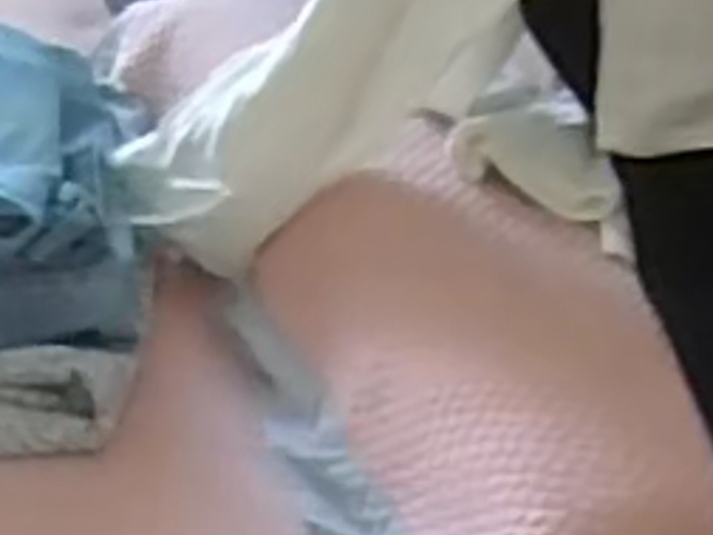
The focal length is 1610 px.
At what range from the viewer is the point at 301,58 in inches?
30.03

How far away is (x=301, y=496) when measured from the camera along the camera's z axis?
74.5 cm

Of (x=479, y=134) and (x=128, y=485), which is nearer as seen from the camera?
(x=128, y=485)

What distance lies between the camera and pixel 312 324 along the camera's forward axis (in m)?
0.79

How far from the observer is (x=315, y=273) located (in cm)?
79.2

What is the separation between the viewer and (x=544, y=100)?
0.90 metres

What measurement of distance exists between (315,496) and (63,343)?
0.14 m

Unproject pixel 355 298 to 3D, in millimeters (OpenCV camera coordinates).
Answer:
(-1, 15, 779)

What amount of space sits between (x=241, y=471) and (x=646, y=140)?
0.853 feet

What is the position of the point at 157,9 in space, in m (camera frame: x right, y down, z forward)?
(-0.128, -0.166, 1.027)

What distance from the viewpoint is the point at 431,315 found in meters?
0.76

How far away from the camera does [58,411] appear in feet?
2.48

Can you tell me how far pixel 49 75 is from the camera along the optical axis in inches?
36.09

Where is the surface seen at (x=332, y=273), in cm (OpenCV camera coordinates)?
(-1.2, 0.3, 78.6)

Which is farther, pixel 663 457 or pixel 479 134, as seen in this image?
pixel 479 134

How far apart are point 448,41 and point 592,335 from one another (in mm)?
157

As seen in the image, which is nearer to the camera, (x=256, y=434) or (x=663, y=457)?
(x=663, y=457)

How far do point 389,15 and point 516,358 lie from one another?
169mm

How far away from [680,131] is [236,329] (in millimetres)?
243

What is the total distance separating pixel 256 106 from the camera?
788 mm

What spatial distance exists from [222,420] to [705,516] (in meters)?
0.24
